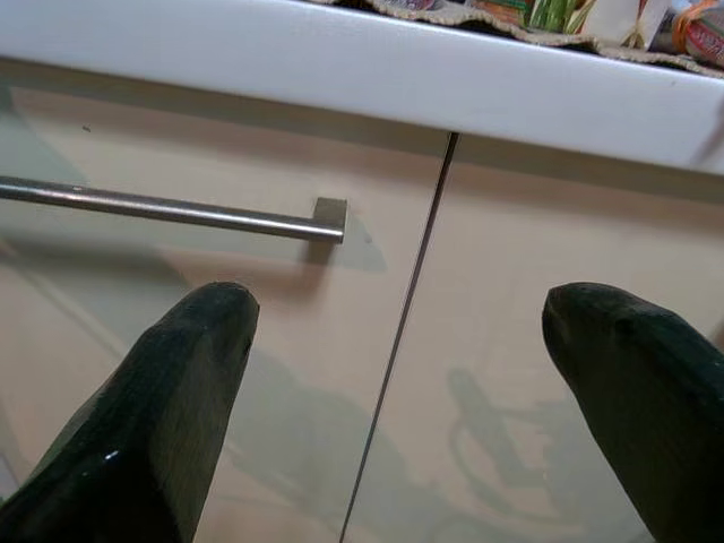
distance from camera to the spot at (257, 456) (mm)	336
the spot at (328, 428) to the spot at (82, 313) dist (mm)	170
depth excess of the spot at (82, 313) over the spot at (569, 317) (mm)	167
